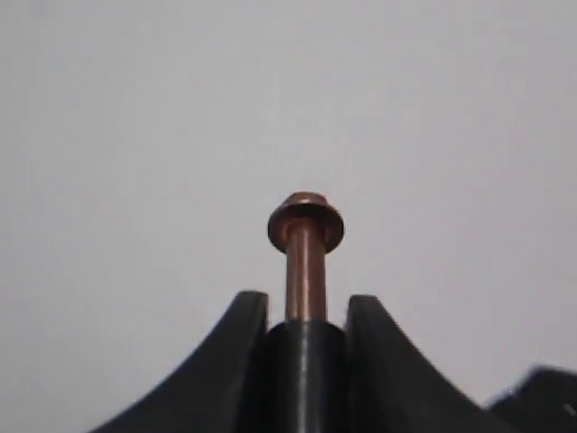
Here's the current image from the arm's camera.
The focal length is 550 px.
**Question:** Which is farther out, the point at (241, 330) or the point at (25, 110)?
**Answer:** the point at (25, 110)

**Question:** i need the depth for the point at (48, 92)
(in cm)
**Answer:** 60.9 centimetres

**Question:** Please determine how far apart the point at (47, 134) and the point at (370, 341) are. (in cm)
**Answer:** 59.6 centimetres

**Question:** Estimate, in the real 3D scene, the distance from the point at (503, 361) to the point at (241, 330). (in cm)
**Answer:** 55.8 centimetres

